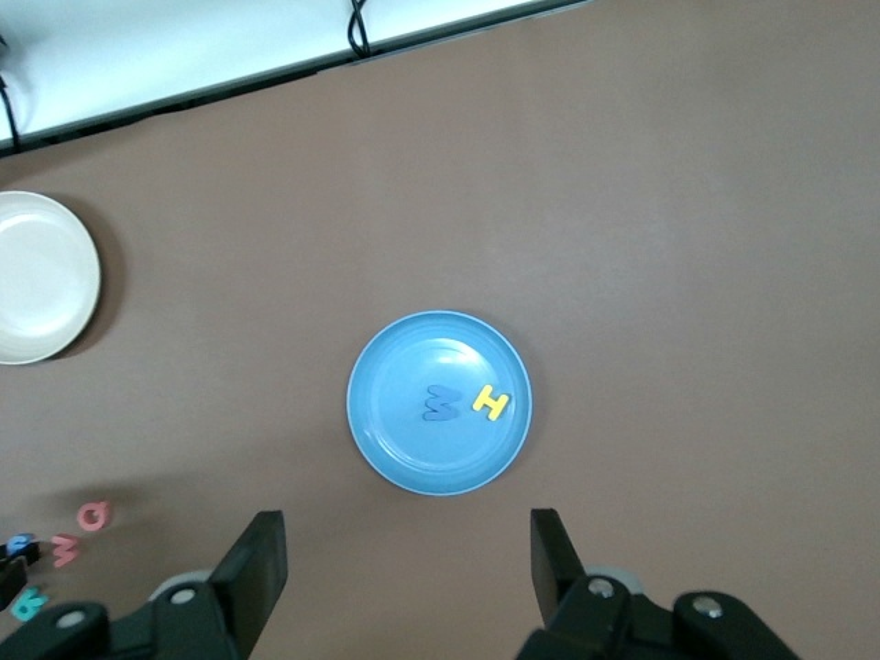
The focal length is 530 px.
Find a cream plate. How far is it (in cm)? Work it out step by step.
Pixel: (50, 268)
Endpoints: (50, 200), (50, 355)
Apparent size = 355 − 200 = 155 px
Real size ≈ 17.8 cm
Distance = focal length × real size ÷ apparent size = 530 × 17.8 ÷ 155 = 60.9 cm
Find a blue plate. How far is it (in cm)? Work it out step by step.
Pixel: (437, 385)
Endpoints: (347, 402), (531, 402)
Apparent size = 531 − 347 = 184 px
Real size ≈ 19.8 cm
Distance = focal length × real size ÷ apparent size = 530 × 19.8 ÷ 184 = 57.0 cm
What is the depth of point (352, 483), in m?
0.597
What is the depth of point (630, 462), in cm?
57.8
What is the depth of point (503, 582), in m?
0.585
